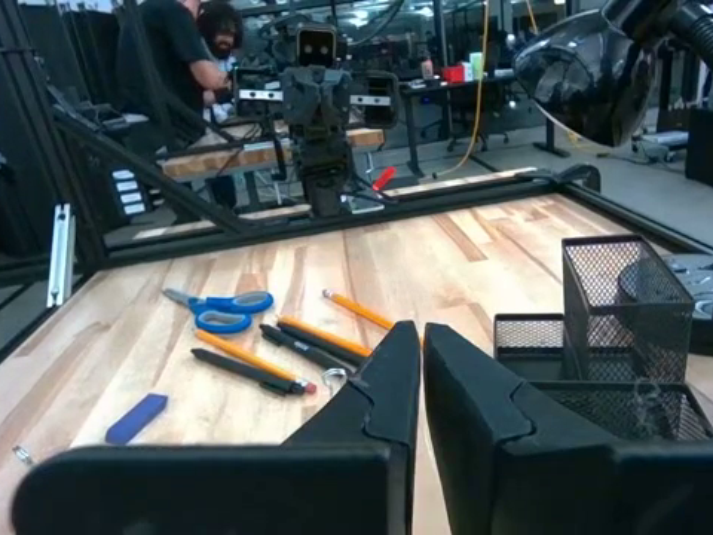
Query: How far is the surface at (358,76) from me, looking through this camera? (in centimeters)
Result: 56.8 cm.
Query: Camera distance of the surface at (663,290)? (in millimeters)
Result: 258 mm.
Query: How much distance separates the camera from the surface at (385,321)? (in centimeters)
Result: 46.6 cm.
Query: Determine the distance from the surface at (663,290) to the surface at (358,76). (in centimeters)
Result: 42.5 cm.
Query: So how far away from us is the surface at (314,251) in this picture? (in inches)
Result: 26.9 in.
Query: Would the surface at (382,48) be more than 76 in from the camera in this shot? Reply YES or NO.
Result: YES.
